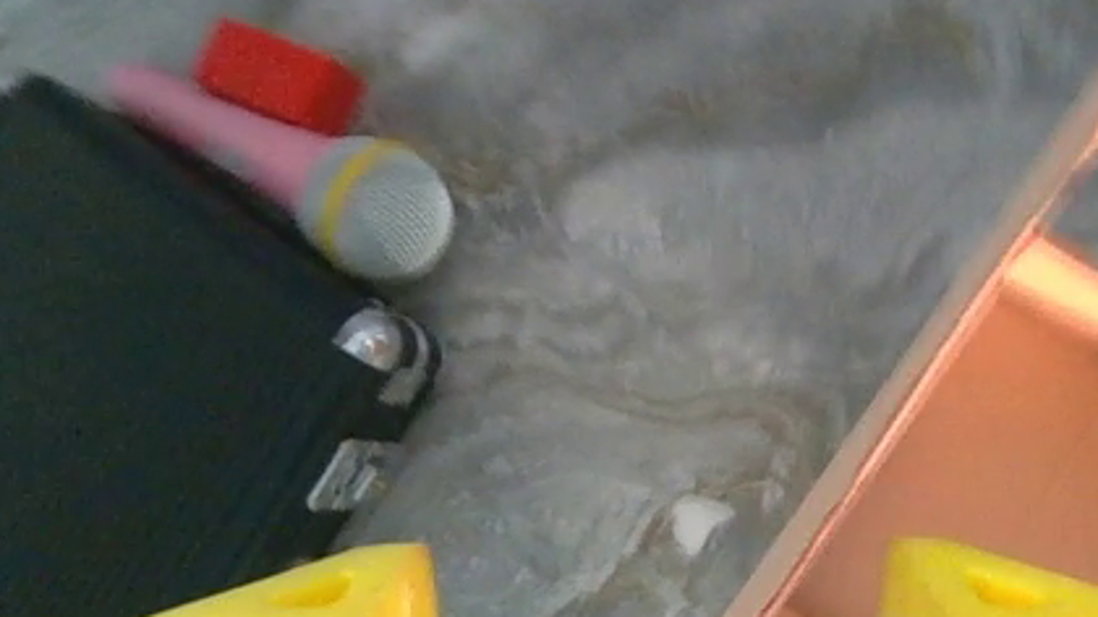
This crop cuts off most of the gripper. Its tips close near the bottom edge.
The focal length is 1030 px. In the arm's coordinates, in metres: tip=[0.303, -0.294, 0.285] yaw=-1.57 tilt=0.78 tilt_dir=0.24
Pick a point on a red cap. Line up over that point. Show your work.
Red cap: at (273, 82)
Where the gripper would land: (833, 559)
Gap right in the image ≈ -0.207 m
Gap up in the image ≈ 0.179 m
Image right, in the arm's axes = (cos(yaw), sin(yaw)) = (cos(-1.57), sin(-1.57)) = (0.001, -1.000)
Image up, in the arm's axes = (-sin(yaw), cos(yaw)) = (1.000, 0.001)
Move = gap right × image right + gap up × image up = -0.207 × (0.001, -1.000) + 0.179 × (1.000, 0.001) = (0.179, 0.207) m
New position = tip + move = (0.303, -0.294) + (0.179, 0.207) = (0.482, -0.087) m
Length of the move = √(0.179² + 0.207²) = 0.274 m
Already lined up (within 0.02 m)? 0.274 ≥ 0.02, so no
